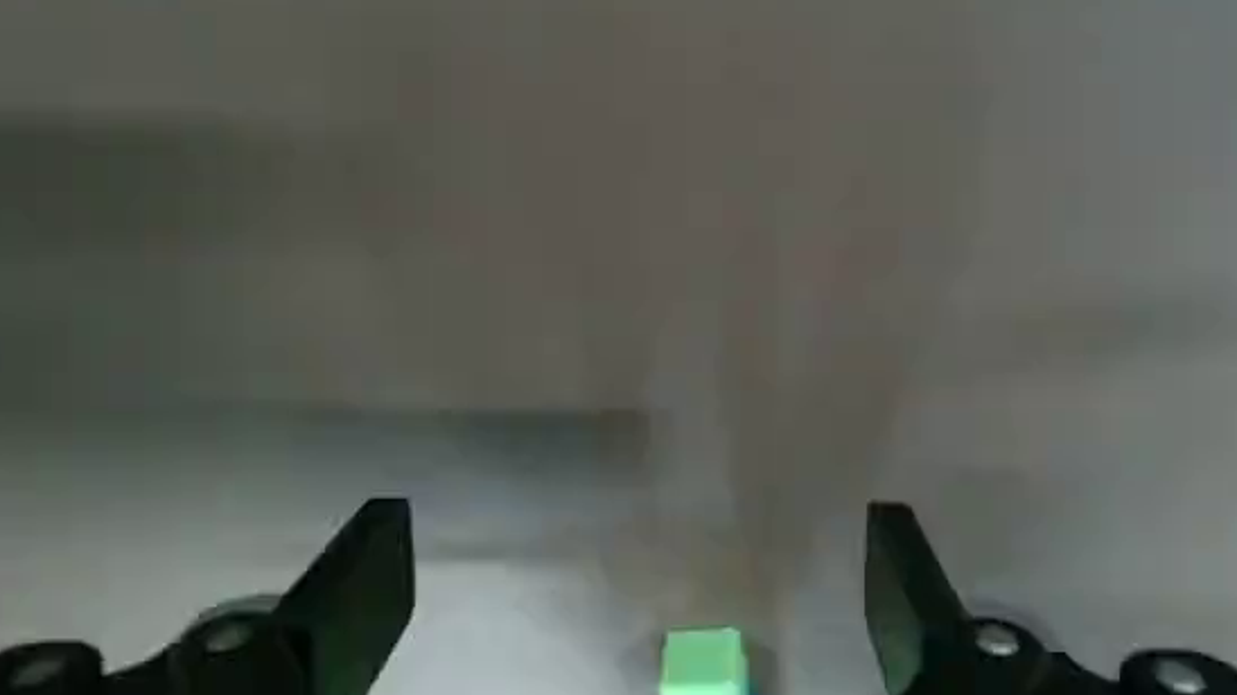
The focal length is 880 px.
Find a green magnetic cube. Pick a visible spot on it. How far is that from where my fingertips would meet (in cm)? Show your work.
Where the fingertips would meet: at (643, 524), depth ≈ 15.6 cm
Green magnetic cube: at (703, 662), depth ≈ 19.2 cm
Forward = object depth − fingertip depth = 19.2 − 15.6 = 3.6 cm
Right of the fingertips ≈ 1.1 cm
Down from the fingertips ≈ 4.3 cm
Distance = √(forward² + right² + down²) = √(3.6² + 1.1² + 4.3²) = 5.7 cm
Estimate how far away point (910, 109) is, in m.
0.14
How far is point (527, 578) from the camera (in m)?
0.19
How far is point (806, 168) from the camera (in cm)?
14.5
